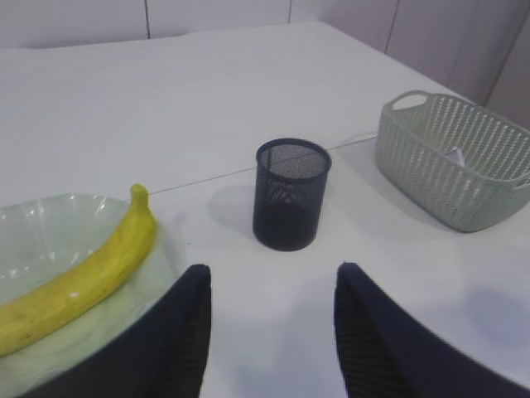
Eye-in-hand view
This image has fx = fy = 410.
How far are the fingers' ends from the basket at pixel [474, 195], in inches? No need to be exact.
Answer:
17 in
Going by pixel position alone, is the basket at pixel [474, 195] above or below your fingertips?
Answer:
above
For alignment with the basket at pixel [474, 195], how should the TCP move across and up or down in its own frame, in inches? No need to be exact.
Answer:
right: 9 in, down: 4 in
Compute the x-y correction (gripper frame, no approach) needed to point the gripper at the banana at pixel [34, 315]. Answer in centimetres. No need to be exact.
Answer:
left: 20 cm, down: 15 cm
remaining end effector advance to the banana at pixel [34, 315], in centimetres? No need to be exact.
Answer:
18 cm
